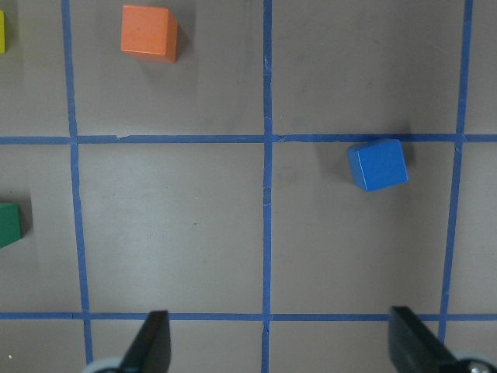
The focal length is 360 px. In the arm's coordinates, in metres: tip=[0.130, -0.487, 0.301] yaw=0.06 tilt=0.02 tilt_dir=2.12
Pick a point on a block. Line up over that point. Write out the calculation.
Block: at (377, 162)
Spot straight below the gripper: (263, 211)
Error right in the image ≈ 0.127 m
Error up in the image ≈ 0.061 m
Image right, in the arm's axes = (cos(yaw), sin(yaw)) = (cos(0.06), sin(0.06)) = (0.998, 0.060)
Image up, in the arm's axes = (-sin(yaw), cos(yaw)) = (-0.060, 0.998)
Move = error right × image right + error up × image up = 0.127 × (0.998, 0.060) + 0.061 × (-0.060, 0.998) = (0.123, 0.068) m
Goal = tip + move = (0.130, -0.487) + (0.123, 0.068) = (0.253, -0.419) m
Length of the move = √(0.123² + 0.068²) = 0.141 m
Lined up before the move (within 0.02 m)? 0.141 ≥ 0.02, so no
